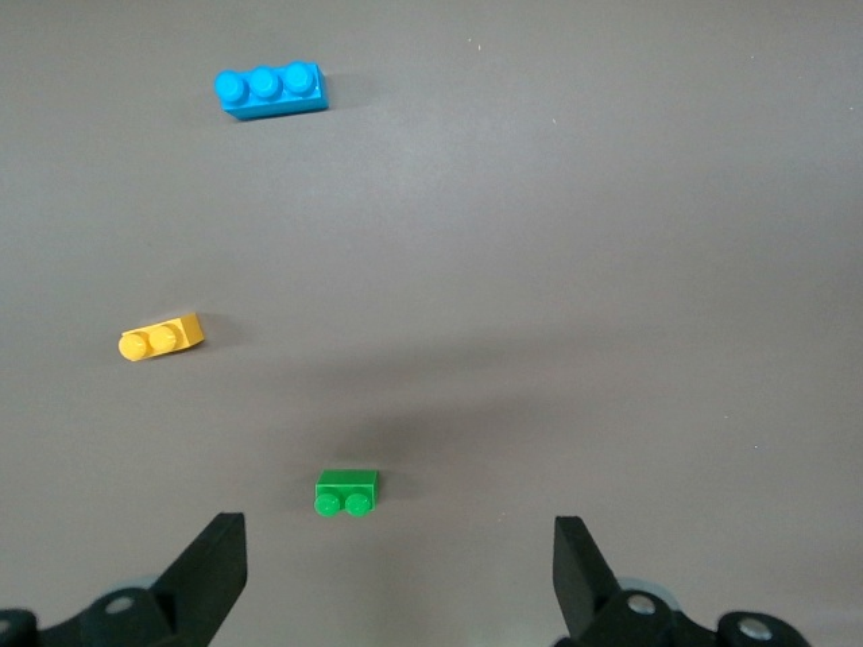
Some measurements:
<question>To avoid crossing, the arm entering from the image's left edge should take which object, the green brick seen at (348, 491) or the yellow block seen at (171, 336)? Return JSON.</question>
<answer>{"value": "the yellow block"}</answer>
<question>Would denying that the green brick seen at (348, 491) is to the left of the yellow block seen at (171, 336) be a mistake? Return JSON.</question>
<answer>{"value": "no"}</answer>
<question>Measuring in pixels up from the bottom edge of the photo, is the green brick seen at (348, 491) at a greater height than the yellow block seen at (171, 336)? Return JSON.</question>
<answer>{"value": "no"}</answer>
